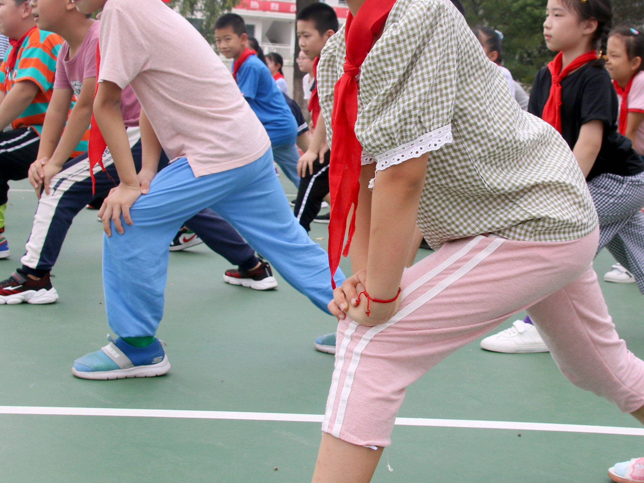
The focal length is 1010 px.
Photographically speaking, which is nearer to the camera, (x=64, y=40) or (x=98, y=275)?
(x=64, y=40)

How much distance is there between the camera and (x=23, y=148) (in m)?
5.40

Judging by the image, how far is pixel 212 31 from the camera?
41.3 m

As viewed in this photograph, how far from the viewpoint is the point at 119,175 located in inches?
137

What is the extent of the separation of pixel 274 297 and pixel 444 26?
341 cm

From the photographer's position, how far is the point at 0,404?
10.7ft

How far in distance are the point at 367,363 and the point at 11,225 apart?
230 inches

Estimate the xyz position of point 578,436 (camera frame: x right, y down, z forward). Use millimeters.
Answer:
(779, 591, 3022)

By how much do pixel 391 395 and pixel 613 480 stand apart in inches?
38.7

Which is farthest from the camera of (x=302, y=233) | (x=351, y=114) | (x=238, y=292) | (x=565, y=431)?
(x=238, y=292)

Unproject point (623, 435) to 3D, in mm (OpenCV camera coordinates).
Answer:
(923, 593, 3033)

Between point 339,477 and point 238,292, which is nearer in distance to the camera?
point 339,477

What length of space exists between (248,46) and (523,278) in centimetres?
506

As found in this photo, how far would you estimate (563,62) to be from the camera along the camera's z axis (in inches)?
148

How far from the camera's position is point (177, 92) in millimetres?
3504

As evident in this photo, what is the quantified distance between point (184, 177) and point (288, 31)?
197 feet

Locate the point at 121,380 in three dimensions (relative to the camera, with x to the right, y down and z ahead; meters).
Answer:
(-0.68, 0.48, 3.59)

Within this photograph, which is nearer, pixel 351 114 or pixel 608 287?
pixel 351 114

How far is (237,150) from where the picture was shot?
3.61 metres

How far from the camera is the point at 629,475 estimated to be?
261 centimetres

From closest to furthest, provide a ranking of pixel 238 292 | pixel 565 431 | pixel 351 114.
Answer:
pixel 351 114 → pixel 565 431 → pixel 238 292

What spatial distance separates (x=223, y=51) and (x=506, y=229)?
16.9 ft

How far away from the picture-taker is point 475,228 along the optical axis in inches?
80.2
